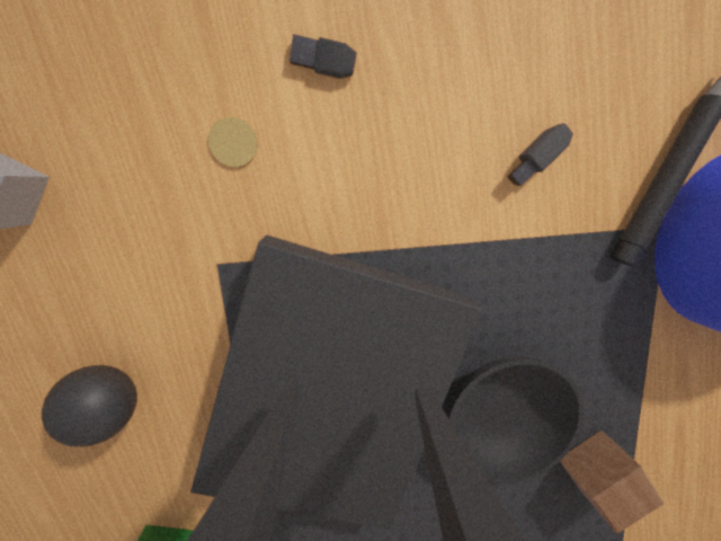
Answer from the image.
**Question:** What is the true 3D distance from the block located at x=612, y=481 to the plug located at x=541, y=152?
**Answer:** About 7.8 inches

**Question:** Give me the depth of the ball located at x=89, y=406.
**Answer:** About 6.7 inches

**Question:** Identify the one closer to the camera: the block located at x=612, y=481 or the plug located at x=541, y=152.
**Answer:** The plug

